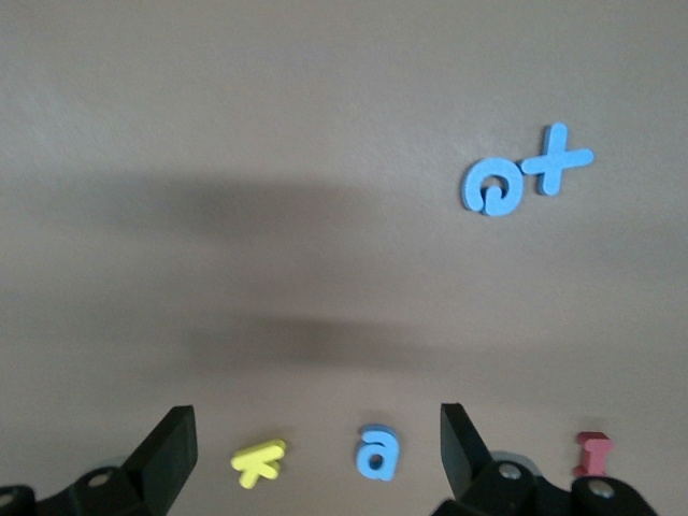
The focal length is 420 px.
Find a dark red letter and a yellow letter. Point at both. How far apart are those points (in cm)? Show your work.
Dark red letter: at (591, 452), depth ≈ 25.2 cm
Yellow letter: at (260, 461), depth ≈ 25.6 cm
Gap across the image ≈ 20.3 cm
Depth gap = 25.6 - 25.2 = 0.4 cm
Total distance = sqrt(gap across the image^2 + depth gap^2) = sqrt(20.3^2 + 0.4^2) = 20.3 cm
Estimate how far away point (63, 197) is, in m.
0.236
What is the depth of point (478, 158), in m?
0.230
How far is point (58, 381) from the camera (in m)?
0.257
